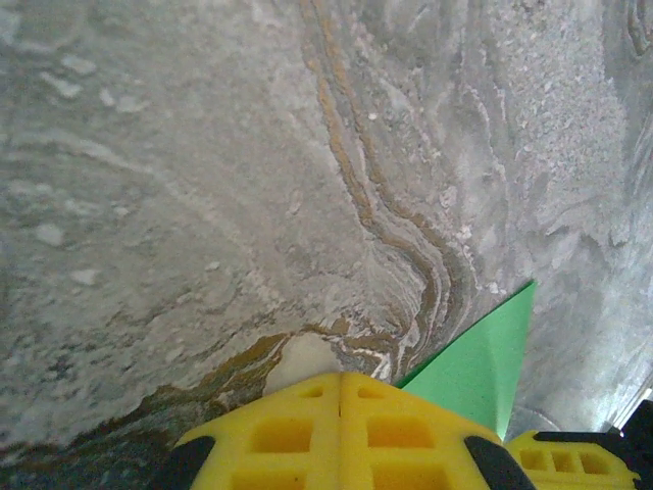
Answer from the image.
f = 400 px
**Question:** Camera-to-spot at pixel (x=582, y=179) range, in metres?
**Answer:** 0.15

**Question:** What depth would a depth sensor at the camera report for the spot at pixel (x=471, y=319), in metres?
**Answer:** 0.13

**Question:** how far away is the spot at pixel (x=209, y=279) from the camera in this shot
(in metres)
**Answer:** 0.06

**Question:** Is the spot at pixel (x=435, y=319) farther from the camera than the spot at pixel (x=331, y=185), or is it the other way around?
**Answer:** spot at pixel (x=435, y=319)

